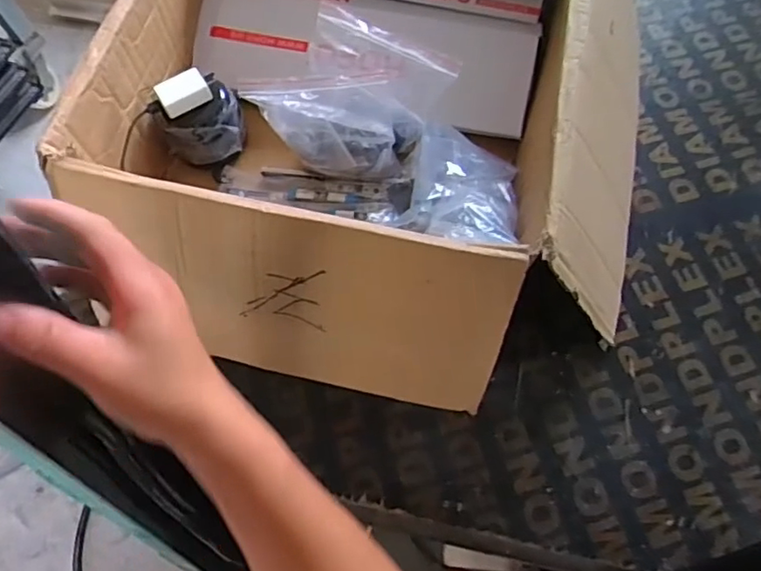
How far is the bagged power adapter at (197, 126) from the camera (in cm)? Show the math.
Edge pixels: (171, 77), (220, 170)
Physical size ≈ 12.4 cm
Size in pixels = sqrt((220 - 171)^2 + (170 - 77)^2) = 105 px
Focal length ≈ 570 px
Depth = focal length * physical size / size in pixels = 570 * 12.4 / 105 = 67.3 cm
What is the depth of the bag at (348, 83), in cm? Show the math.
Edge pixels: (246, 84), (400, 174)
Physical size ≈ 18.9 cm
Size in pixels = sqrt((400 - 246)^2 + (174 - 84)^2) = 178 px
Depth = focal length * physical size / size in pixels = 570 * 18.9 / 178 = 60.5 cm
